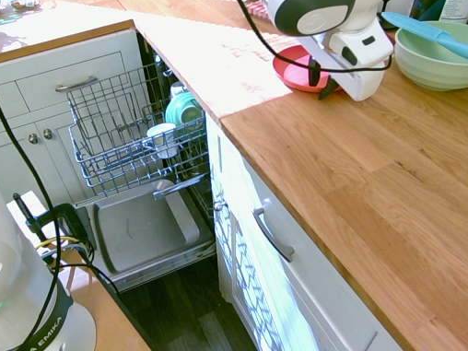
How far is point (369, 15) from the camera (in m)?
0.526
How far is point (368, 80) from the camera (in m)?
0.566
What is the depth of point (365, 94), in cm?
59.3
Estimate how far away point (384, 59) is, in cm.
56.3
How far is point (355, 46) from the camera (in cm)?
54.4
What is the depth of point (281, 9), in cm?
47.8
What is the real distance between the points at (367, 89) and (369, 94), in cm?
2.2
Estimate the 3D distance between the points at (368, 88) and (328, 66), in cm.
8.9
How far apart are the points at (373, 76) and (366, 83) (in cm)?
1.4
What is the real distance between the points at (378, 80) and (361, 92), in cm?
3.0
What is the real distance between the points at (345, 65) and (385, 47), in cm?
7.3
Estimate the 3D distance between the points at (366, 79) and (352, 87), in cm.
4.6
